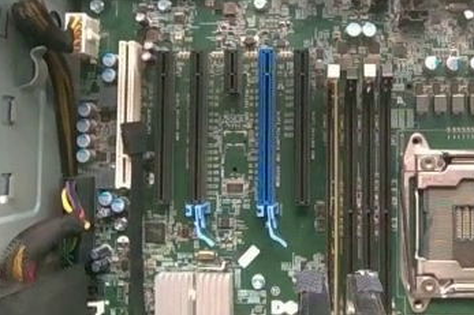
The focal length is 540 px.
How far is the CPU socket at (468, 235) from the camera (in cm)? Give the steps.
True size ≈ 8.4 cm
Edge pixels: (468, 150), (468, 297)
Apparent size = 297 - 150 = 147 px
Depth = focal length * true size / apparent size = 540 * 8.4 / 147 = 30.9 cm
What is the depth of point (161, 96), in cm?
31.4
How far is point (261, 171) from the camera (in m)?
0.309
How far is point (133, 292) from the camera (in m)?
0.311
